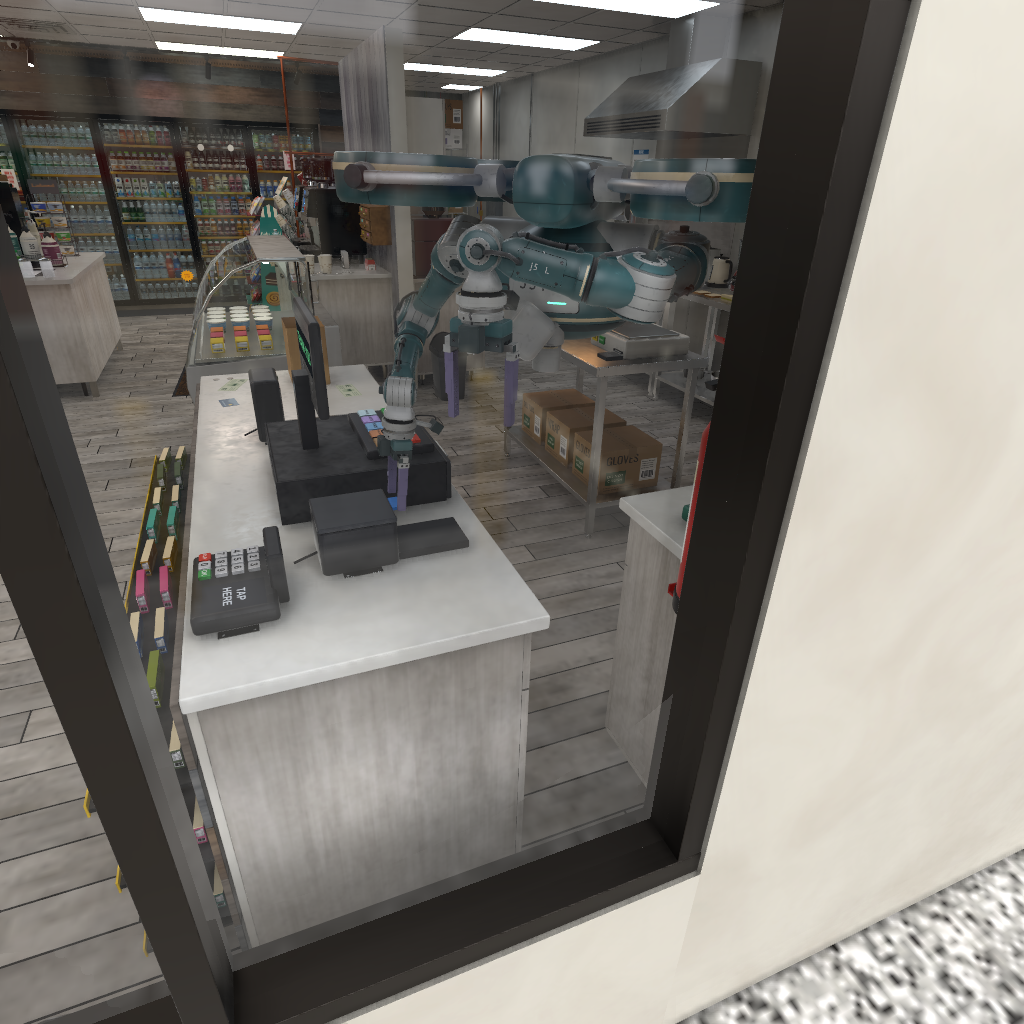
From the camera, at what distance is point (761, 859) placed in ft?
4.064

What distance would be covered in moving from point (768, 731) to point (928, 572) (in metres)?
0.353

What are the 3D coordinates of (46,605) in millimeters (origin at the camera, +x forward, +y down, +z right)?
(542, 78, -389)

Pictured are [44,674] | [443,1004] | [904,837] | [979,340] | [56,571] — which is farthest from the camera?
[904,837]

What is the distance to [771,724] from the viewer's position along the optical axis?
103.7 cm

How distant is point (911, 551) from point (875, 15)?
691 mm

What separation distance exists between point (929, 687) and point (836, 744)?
213mm

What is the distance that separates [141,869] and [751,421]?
86.2 cm

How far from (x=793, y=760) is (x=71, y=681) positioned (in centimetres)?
106.5

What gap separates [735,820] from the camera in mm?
1132

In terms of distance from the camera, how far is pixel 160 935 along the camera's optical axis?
0.755 metres

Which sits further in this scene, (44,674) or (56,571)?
(44,674)

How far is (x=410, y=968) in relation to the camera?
976 mm

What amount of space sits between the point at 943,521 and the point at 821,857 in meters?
0.793

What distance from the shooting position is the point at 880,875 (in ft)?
4.961

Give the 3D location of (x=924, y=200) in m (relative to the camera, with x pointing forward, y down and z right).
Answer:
(0.688, -0.330, 0.437)

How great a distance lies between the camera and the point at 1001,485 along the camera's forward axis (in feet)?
3.225

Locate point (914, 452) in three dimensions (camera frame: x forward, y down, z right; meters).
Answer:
(0.869, -0.080, 0.539)

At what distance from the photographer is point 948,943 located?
1607mm

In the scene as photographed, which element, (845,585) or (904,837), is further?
(904,837)

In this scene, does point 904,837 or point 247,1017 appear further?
point 904,837

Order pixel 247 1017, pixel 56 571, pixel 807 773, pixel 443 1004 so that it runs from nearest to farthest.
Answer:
pixel 56 571, pixel 247 1017, pixel 443 1004, pixel 807 773

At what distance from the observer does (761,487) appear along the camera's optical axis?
0.804 m
